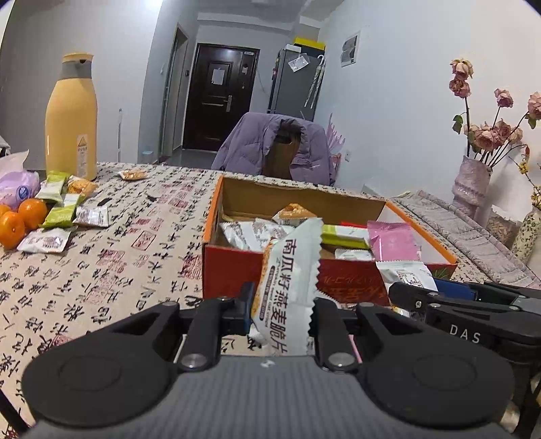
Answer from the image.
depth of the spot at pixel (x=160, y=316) 8.1 cm
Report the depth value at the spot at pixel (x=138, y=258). 28.7 cm
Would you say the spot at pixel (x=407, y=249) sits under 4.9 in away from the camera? No
